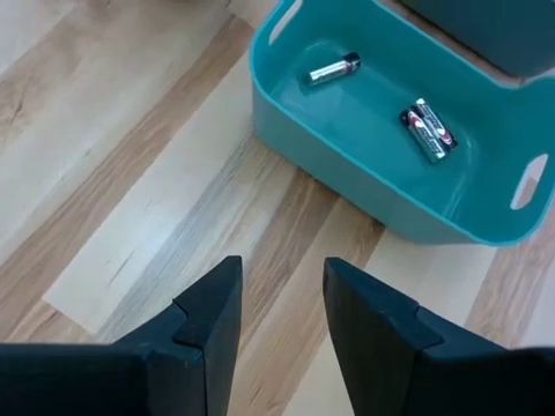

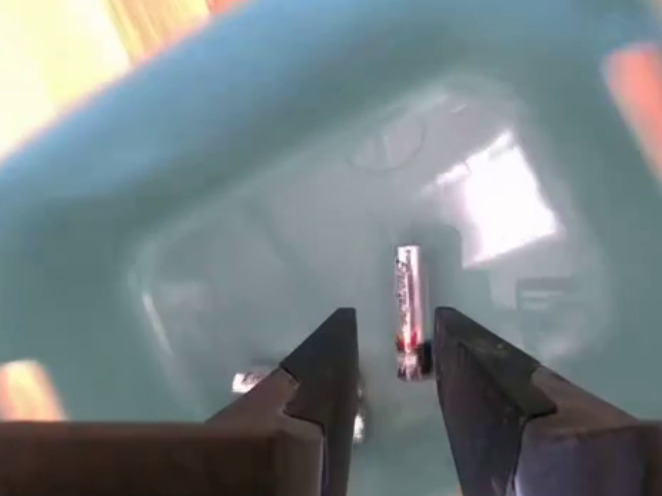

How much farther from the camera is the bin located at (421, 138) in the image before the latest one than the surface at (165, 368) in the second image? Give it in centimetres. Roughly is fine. 9 cm
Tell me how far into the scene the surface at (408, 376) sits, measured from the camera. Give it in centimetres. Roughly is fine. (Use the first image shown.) 6 cm
